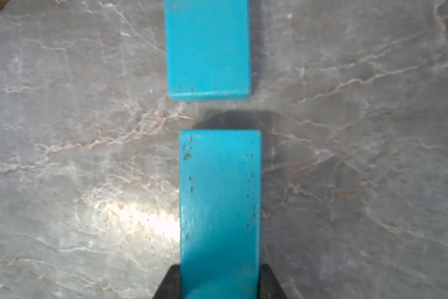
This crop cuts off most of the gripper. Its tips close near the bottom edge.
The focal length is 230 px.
Only counting the approach direction, the teal bar seen at (220, 155) is forward of the fingertip plane by 0.8 cm.
Centering the claw on the teal bar seen at (220, 155) means moving it 0.1 cm right and 5.1 cm up.
